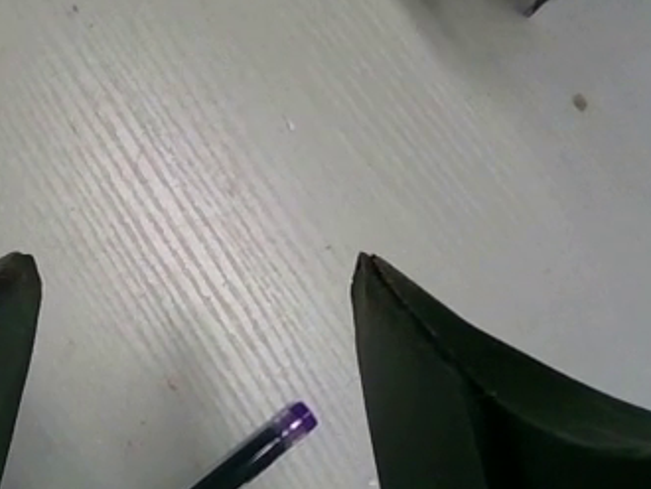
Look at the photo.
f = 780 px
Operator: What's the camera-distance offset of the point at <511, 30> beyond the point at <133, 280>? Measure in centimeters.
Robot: 5.4
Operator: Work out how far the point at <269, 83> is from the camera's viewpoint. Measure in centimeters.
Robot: 26.5
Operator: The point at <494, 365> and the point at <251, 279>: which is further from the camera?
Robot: point at <251, 279>
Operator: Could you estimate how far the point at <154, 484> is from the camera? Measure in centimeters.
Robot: 23.3
